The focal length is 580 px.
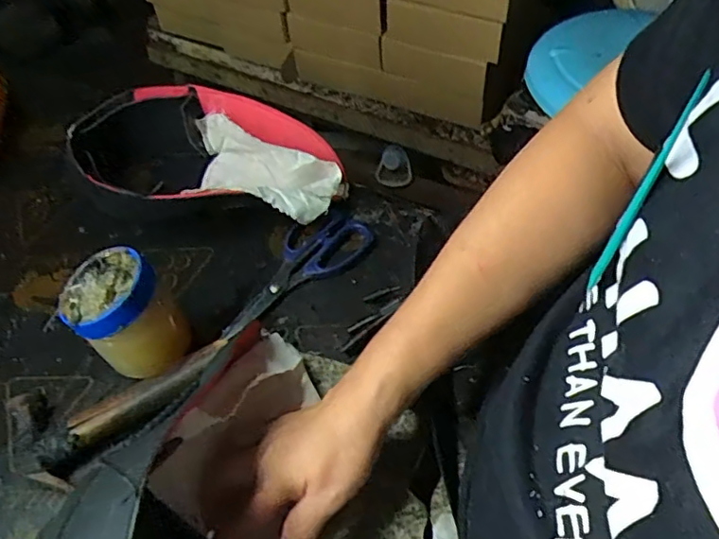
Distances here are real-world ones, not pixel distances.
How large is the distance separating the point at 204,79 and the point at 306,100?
1.108ft

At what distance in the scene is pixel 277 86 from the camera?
4.284ft

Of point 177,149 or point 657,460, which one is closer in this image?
point 657,460

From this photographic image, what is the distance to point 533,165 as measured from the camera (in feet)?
1.133

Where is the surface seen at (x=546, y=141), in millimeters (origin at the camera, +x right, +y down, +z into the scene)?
(112, -77, 345)

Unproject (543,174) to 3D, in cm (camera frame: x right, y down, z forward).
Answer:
(10.7, -5.5, 33.6)

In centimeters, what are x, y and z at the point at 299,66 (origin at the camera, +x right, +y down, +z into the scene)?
(-12.3, -41.7, 118.8)

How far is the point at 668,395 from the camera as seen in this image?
18.9 cm

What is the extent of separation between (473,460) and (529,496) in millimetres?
90

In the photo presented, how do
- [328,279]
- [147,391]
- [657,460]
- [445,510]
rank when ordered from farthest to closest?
1. [328,279]
2. [147,391]
3. [445,510]
4. [657,460]

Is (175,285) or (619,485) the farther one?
(175,285)

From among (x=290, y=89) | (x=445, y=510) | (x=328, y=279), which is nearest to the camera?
(x=445, y=510)

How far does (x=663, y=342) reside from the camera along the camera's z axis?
19.7 cm

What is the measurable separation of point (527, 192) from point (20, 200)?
606 mm

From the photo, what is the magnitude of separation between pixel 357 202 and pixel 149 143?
0.860ft

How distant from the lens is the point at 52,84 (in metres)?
0.807

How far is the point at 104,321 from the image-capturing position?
431 millimetres

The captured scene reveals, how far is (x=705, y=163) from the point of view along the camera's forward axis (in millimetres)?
195

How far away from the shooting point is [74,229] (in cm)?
63.1

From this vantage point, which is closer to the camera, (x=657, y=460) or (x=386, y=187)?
(x=657, y=460)

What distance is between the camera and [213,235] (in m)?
0.605

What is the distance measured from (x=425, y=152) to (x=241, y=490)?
0.966m

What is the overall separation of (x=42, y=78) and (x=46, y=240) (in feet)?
0.978
